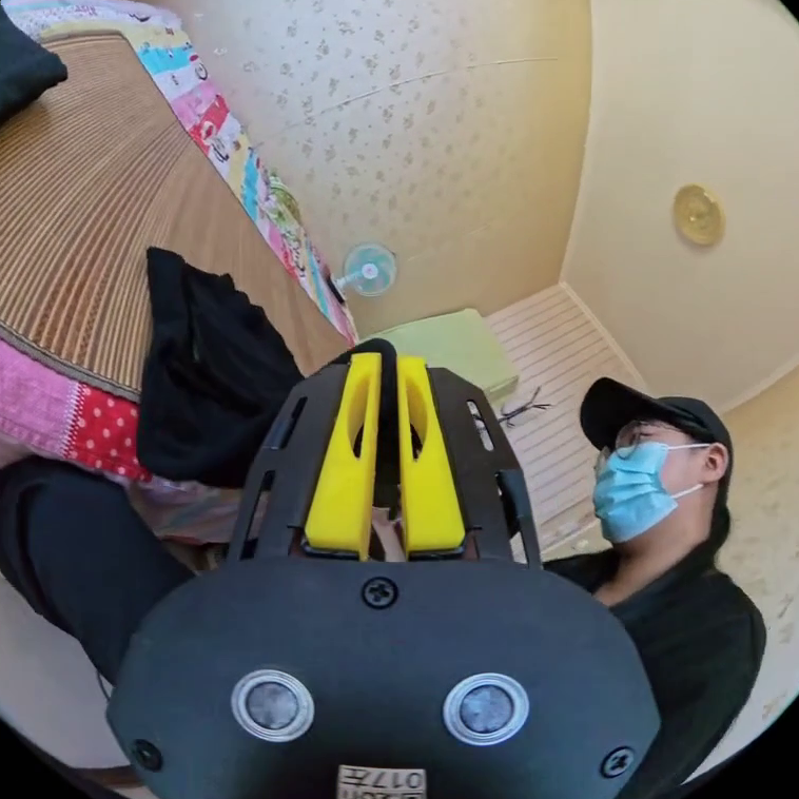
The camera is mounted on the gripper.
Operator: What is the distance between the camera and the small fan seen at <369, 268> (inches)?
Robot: ~75.4 inches.
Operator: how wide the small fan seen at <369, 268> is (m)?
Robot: ~0.355 meters.
